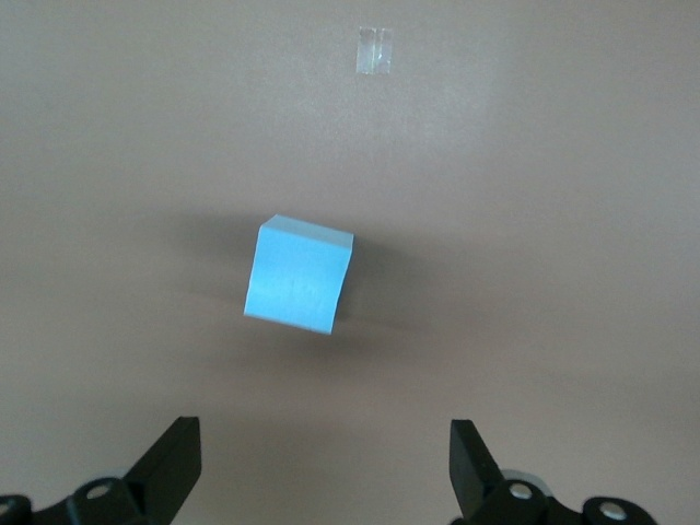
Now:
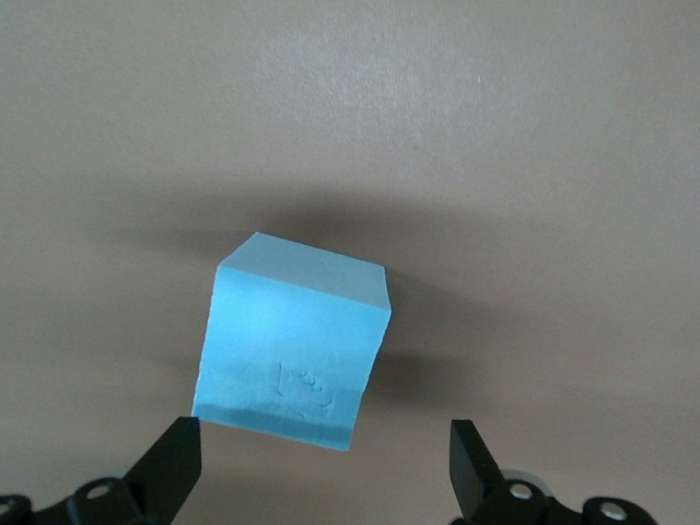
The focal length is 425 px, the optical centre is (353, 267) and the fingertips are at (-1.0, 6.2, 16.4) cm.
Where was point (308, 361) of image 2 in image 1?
[308, 276]
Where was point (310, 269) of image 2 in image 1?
[308, 232]
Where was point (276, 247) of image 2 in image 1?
[288, 221]
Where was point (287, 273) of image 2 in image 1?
[295, 232]
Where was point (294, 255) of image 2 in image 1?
[299, 226]
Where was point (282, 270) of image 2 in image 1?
[293, 231]
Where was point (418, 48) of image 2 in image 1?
[372, 103]
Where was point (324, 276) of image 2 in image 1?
[316, 235]
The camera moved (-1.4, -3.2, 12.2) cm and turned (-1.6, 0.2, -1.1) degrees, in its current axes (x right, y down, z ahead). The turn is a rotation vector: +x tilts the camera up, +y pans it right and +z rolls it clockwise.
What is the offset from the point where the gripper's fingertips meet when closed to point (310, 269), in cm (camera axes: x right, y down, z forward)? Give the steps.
Same point in image 1: (308, 232)
Lens distortion: small
Corrected for the turn = (308, 232) rotated by (1.6, -0.2, 1.1) degrees = (307, 219)
Disparity in y = 219 - 269 = -50 px
Pixels from centre = 219 - 267 = -48 px
Depth = (focal length · move down - pixels from centre · move ahead) / disparity = (425 · (-3.2) - (-48) · 12.2) / (-50) = (-1360 - (-585.6)) / (-50) = -774.4 / (-50) = 15.5 cm
Right of the camera = (x - centre x) · depth / focal length = (310 - 353) · 15.5 / 425 = -1.6 cm
Down from the camera = (y - centre y) · depth / focal length = (269 - 267) · 15.5 / 425 = 0.1 cm
Offset = (right, down, depth) - fingertips = (-1.6, 0.1, 15.5) - (-1.0, 6.2, 16.4) = (-0.6, -6.1, -0.9) cm
Between the fingers? no
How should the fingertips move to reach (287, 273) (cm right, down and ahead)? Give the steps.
Same point in image 1: (295, 232)
Lens distortion: small
Corrected for the turn = (295, 232) rotated by (1.6, -0.2, 1.1) degrees = (294, 219)
Disparity in y = 219 - 273 = -54 px
Pixels from centre = 219 - 267 = -48 px
Depth = (focal length · move down - pixels from centre · move ahead) / disparity = (425 · (-3.2) - (-48) · 12.2) / (-54) = (-1360 - (-585.6)) / (-54) = -774.4 / (-54) = 14.3 cm
Right of the camera = (x - centre x) · depth / focal length = (287 - 353) · 14.3 / 425 = -2.2 cm
Down from the camera = (y - centre y) · depth / focal length = (273 - 267) · 14.3 / 425 = 0.2 cm
Offset = (right, down, depth) - fingertips = (-2.2, 0.2, 14.3) - (-1.0, 6.2, 16.4) = (-1.2, -6.0, -2.1) cm
Between the fingers? no
